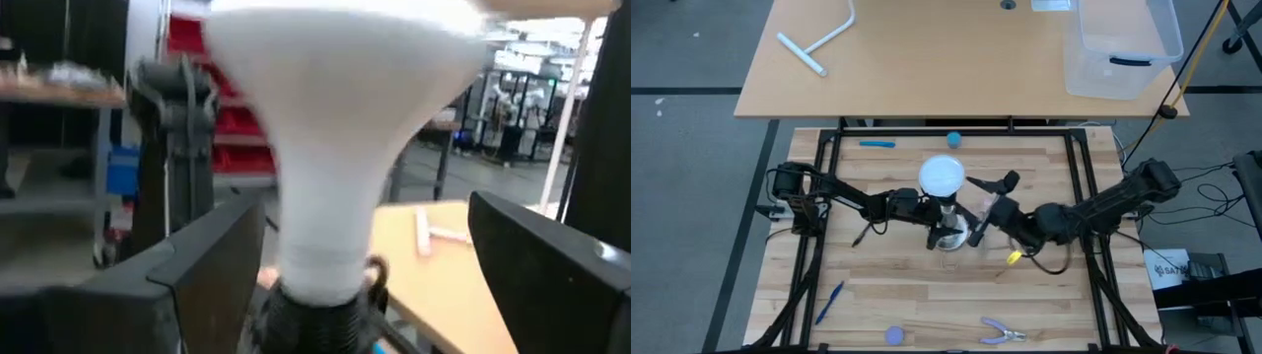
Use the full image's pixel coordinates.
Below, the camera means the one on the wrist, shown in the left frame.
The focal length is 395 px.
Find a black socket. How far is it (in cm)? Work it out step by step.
Pixel: (309, 323)
Edge pixels: (265, 318), (368, 318)
Span in the image = 368 - 265 = 103 px
Actual span: about 3.6 cm
Depth = focal length * actual span / span in the image = 395 * 3.6 / 103 = 13.8 cm
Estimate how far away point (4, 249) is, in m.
2.142
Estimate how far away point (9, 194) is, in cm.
208.6
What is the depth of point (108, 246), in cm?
227.7
